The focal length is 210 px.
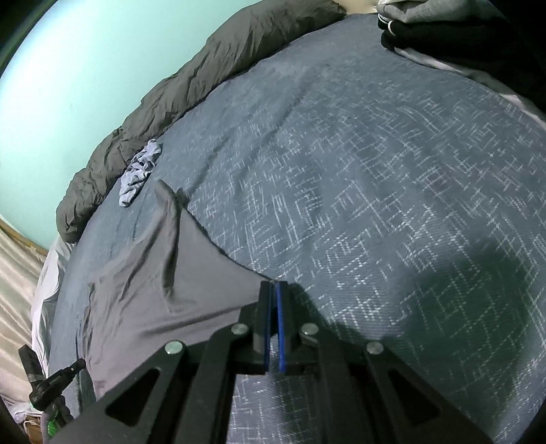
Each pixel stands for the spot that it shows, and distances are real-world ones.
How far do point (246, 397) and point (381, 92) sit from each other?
291 mm

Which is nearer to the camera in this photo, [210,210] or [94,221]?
[210,210]

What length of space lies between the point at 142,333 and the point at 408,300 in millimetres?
230

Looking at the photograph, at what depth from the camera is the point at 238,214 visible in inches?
7.26

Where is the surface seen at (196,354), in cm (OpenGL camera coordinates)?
(-2.9, -4.4, -6.6)

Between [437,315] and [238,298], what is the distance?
121 mm

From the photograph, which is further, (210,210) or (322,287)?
(210,210)

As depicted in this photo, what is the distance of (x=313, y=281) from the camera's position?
120mm

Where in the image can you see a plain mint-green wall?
(68,79)

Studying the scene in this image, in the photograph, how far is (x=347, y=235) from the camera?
0.396 feet

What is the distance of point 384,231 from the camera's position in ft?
0.35

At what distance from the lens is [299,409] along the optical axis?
8.1cm

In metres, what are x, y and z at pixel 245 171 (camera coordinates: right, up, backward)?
(-0.029, 0.067, -0.213)

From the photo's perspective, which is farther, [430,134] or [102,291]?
[102,291]

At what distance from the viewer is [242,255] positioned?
0.16 metres

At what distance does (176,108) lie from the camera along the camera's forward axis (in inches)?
24.59

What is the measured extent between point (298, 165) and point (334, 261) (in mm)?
97

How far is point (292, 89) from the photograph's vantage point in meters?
0.28
